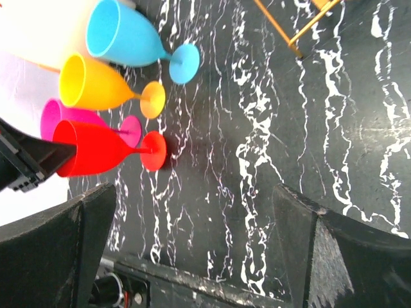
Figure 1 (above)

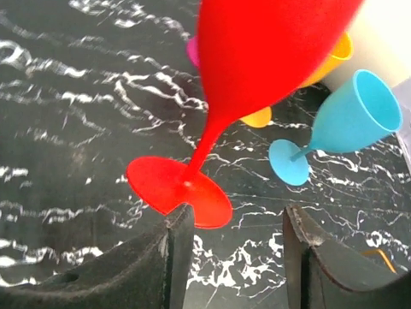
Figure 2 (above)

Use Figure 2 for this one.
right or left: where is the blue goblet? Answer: Right.
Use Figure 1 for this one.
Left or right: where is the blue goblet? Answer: Left.
